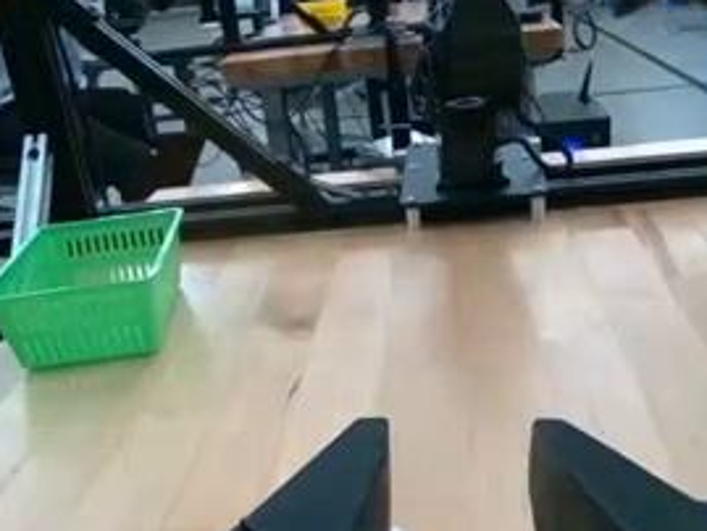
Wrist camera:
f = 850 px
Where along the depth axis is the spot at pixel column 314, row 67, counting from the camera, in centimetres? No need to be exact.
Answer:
194
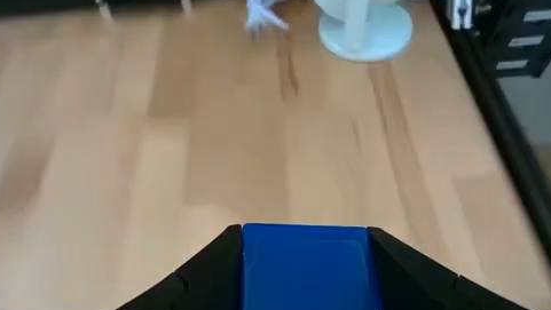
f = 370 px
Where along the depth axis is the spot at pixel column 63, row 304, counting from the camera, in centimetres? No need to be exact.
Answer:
28
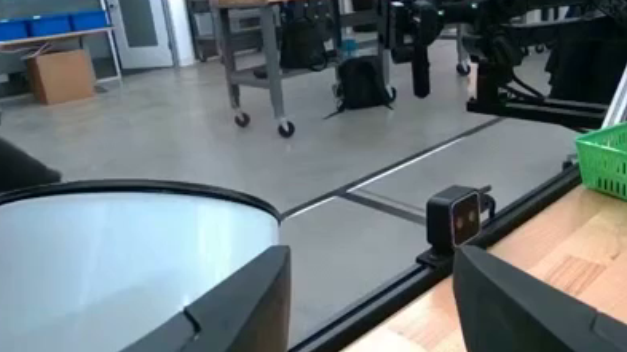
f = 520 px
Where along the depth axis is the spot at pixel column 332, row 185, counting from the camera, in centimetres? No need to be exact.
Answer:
287
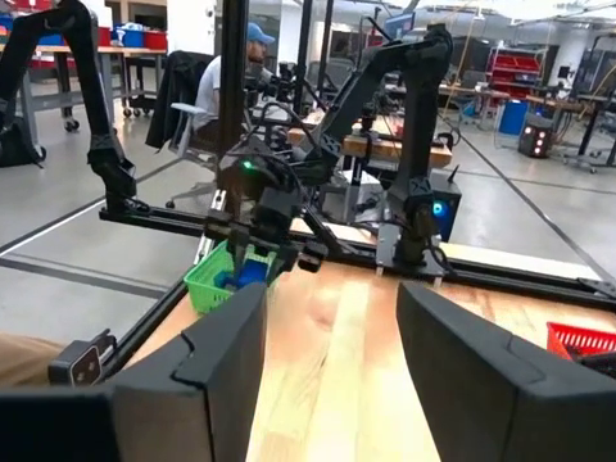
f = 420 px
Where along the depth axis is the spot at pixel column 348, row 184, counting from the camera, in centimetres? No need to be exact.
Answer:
333
